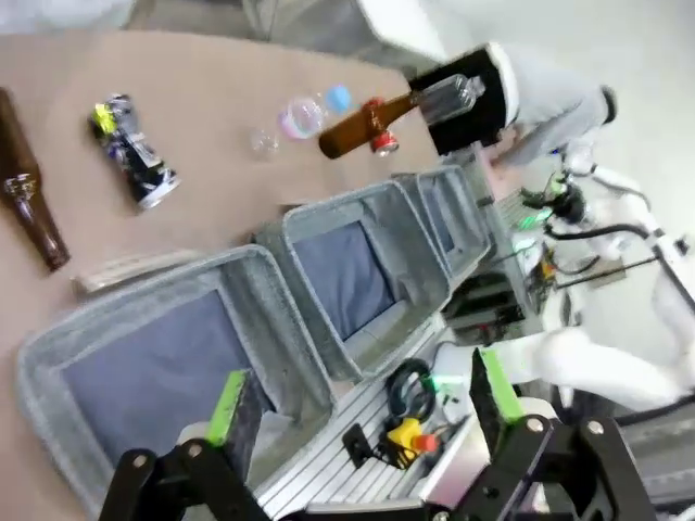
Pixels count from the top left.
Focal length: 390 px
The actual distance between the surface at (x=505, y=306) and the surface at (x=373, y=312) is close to 159.3 centimetres.
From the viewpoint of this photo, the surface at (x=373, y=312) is 64.7 centimetres away.
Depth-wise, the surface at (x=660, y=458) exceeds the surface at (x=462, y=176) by 121.2 centimetres.
